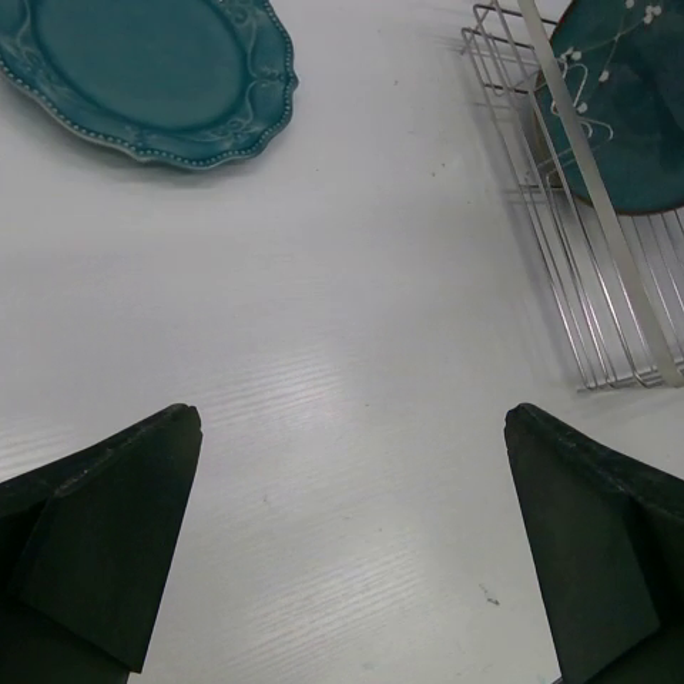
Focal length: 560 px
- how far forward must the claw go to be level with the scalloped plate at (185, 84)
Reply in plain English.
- For the fingertips to be even with the scalloped plate at (185, 84), the arm must advance 30.1 centimetres.
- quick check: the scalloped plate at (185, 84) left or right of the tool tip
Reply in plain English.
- The lateral correction needed for the scalloped plate at (185, 84) is to the left.
